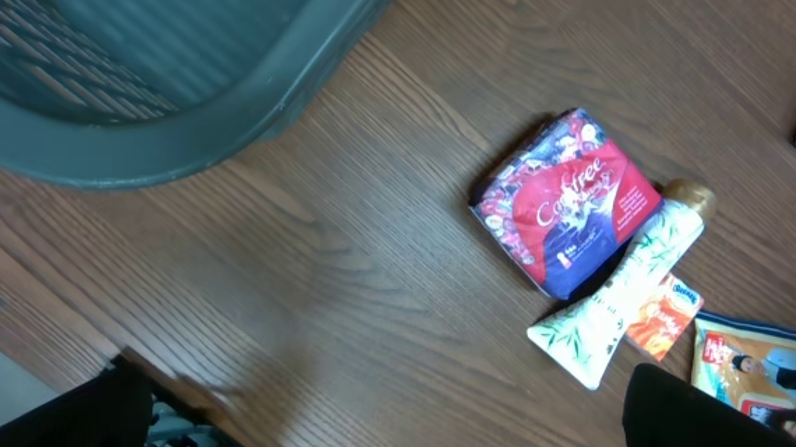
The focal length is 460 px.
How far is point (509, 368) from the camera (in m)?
0.442
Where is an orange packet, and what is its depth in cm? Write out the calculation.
Position in the image: (672, 306)
Edges: (640, 349), (686, 286)
Span in the image = sqrt((686 - 640)**2 + (349 - 286)**2) = 78 px
Physical span ~ 7.4 cm
Depth = focal length * physical span / span in the image = 460 * 7.4 / 78 = 43.6 cm
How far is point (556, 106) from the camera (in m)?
0.438
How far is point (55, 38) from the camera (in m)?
0.309
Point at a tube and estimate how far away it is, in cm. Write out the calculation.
Position in the image: (578, 334)
Edges: (559, 362), (706, 188)
Span in the image = sqrt((706 - 559)**2 + (362 - 188)**2) = 228 px
Physical span ~ 21.6 cm
Depth = focal length * physical span / span in the image = 460 * 21.6 / 228 = 43.6 cm
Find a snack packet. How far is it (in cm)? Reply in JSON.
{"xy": [758, 366], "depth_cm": 47.6}
